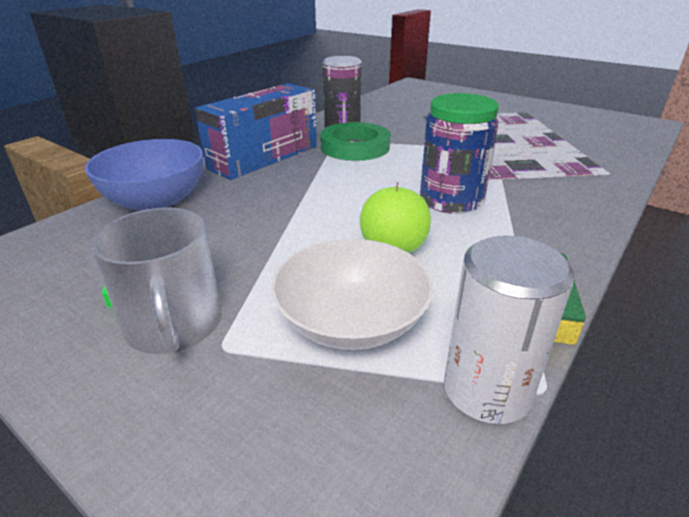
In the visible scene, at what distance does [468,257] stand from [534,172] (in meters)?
0.462

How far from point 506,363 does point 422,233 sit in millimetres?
208

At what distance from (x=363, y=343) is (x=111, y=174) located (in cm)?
46.3

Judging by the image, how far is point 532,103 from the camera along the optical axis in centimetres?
99.3

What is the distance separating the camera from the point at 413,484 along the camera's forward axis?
30.3 cm

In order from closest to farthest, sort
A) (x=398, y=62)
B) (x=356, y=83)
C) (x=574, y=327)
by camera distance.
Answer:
1. (x=574, y=327)
2. (x=356, y=83)
3. (x=398, y=62)

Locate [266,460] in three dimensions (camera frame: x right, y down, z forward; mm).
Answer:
(-52, 136, 317)

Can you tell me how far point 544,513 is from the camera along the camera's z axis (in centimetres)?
90.7

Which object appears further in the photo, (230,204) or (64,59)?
(64,59)

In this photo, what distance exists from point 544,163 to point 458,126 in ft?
0.871

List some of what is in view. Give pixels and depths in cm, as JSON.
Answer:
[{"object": "bowl", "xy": [144, 167], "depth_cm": 66.3}, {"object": "jar", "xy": [458, 152], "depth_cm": 54.2}, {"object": "mug", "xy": [170, 272], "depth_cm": 36.0}]

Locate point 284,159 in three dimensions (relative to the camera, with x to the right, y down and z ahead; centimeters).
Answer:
(-9.6, -15.8, 74.5)

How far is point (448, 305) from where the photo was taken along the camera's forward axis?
446 mm

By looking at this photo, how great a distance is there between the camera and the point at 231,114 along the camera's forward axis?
641 mm

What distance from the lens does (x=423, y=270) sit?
0.418 metres

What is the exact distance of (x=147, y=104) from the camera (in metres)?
2.332

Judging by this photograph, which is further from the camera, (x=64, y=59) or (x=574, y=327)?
(x=64, y=59)

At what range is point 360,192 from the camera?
25.42 inches
